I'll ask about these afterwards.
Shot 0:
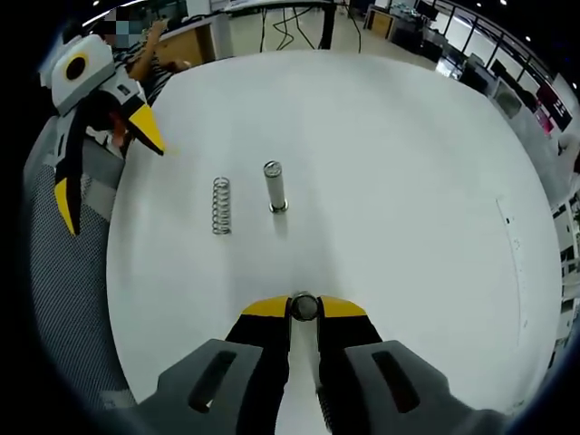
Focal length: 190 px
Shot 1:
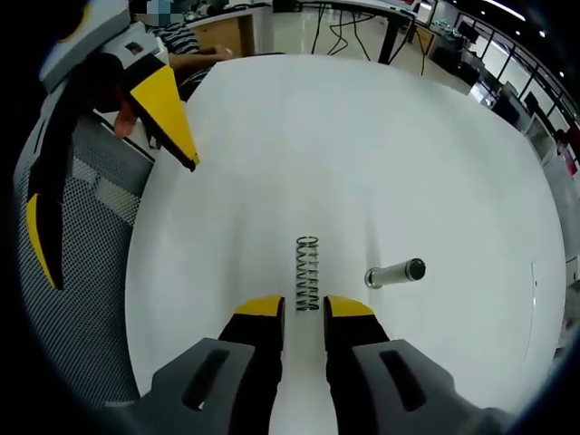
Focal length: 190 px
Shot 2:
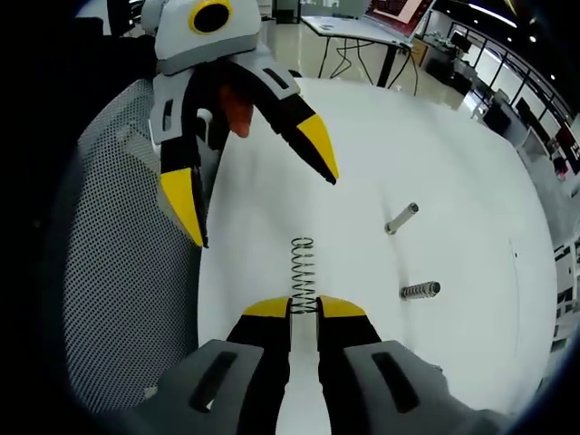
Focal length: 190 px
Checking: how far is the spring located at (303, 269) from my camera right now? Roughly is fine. approximately 19 cm
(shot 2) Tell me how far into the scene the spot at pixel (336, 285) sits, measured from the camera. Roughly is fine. approximately 19 cm
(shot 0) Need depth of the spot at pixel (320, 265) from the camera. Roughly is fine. approximately 15 cm
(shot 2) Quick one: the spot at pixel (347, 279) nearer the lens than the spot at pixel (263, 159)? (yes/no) yes
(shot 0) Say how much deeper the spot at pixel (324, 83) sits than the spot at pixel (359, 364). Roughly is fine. approximately 21 cm
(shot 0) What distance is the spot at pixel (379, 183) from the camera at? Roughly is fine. approximately 18 cm
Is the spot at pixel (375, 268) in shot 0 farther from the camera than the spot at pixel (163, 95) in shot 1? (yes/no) yes
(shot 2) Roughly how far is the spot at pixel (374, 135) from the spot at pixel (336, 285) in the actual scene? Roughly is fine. approximately 26 cm
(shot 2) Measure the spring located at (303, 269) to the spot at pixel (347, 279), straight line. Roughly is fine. approximately 5 cm
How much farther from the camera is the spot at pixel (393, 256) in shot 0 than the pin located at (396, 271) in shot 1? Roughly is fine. 6 cm
